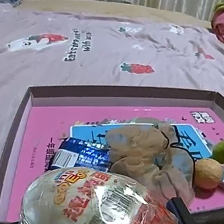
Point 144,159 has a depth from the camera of 19.1 centimeters.
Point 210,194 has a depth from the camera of 20.9 centimeters.
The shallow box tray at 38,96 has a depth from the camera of 33.0 centimeters.
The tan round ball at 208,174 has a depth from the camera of 20.3 centimeters.
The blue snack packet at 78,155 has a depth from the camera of 20.9 centimeters.
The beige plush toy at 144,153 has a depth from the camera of 19.4 centimeters.
